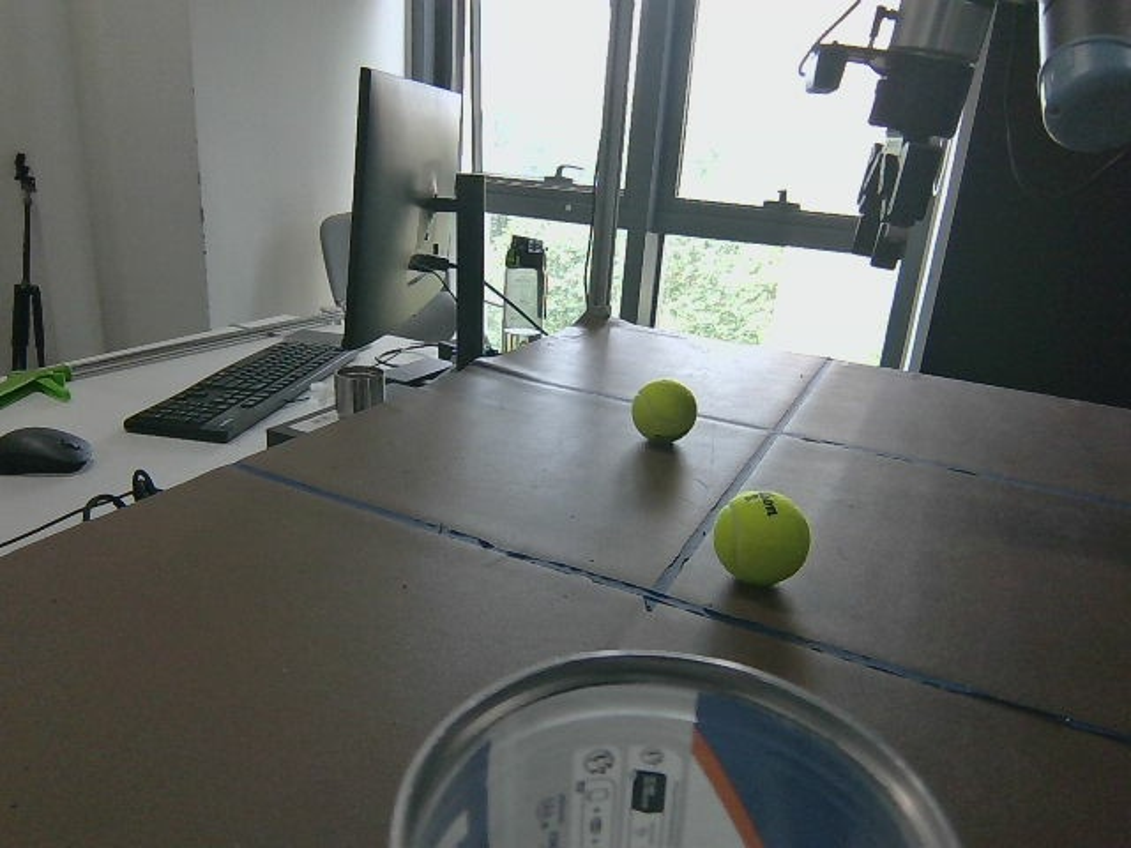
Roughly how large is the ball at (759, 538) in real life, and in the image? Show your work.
Actual span ~ 6.5 cm
Opposite edges: (714, 538), (810, 538)
Apparent span = 810 - 714 = 96 px
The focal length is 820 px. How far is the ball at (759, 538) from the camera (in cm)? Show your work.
Distance = focal length * actual span / apparent span = 820 * 6.5 / 96 = 55.5 cm
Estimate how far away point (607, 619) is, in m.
0.54
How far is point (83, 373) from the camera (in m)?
1.24
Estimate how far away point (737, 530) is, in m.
0.57
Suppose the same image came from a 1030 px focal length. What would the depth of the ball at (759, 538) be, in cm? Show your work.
Distance = focal length * actual span / apparent span = 1030 * 6.5 / 96 = 69.7 cm
